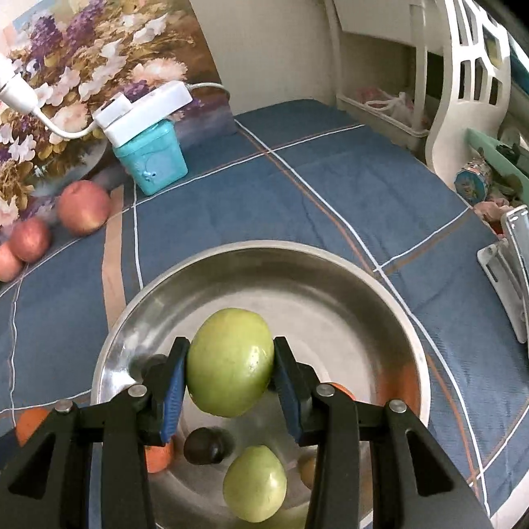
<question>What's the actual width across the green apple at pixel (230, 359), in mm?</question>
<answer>About 37 millimeters.</answer>
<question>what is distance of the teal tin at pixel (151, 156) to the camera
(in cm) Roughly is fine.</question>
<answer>About 28 centimeters.</answer>
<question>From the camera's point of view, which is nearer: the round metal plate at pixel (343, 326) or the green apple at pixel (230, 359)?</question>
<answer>The green apple.</answer>
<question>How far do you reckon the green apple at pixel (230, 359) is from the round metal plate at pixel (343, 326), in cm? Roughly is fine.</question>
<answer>About 11 centimeters.</answer>
